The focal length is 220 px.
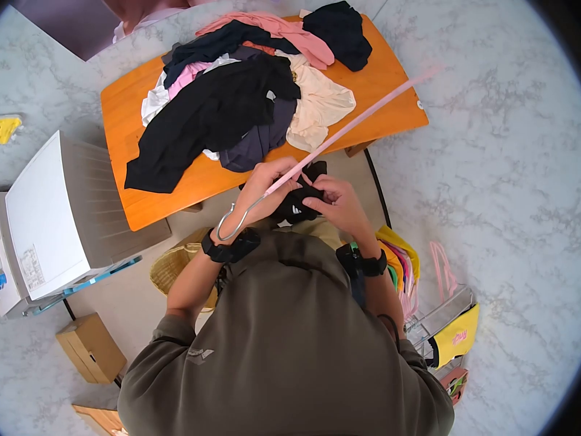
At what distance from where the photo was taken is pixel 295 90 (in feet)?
1.879

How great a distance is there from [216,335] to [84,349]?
1.622 meters

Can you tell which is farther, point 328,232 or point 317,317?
point 328,232

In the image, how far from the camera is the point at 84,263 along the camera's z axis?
47.5cm

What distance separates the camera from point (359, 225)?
35.2 centimetres

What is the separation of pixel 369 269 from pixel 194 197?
50.0 centimetres

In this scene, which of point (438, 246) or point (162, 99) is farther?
point (438, 246)

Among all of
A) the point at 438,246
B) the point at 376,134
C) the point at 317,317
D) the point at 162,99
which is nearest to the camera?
the point at 317,317

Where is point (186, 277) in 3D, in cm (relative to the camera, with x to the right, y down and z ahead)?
(-17.1, 9.9, 33.3)

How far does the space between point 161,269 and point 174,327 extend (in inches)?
31.92

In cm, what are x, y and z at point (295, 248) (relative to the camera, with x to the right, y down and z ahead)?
(1.0, 6.2, 45.0)

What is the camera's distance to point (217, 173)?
1.958 ft

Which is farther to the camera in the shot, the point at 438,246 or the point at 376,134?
the point at 438,246

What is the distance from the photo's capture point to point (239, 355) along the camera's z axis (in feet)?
0.610

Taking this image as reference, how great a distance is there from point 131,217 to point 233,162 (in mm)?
374

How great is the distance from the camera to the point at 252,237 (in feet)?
1.225

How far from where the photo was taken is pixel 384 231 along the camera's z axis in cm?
105.3

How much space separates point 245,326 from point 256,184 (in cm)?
18.5

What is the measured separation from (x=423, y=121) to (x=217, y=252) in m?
0.903

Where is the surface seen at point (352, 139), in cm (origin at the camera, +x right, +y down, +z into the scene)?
(20.7, -25.7, 68.3)

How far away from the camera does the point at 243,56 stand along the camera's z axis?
1.785 feet

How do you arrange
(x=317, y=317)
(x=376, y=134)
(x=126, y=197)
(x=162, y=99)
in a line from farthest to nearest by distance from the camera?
(x=376, y=134) > (x=126, y=197) > (x=162, y=99) > (x=317, y=317)

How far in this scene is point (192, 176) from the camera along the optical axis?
59.8cm
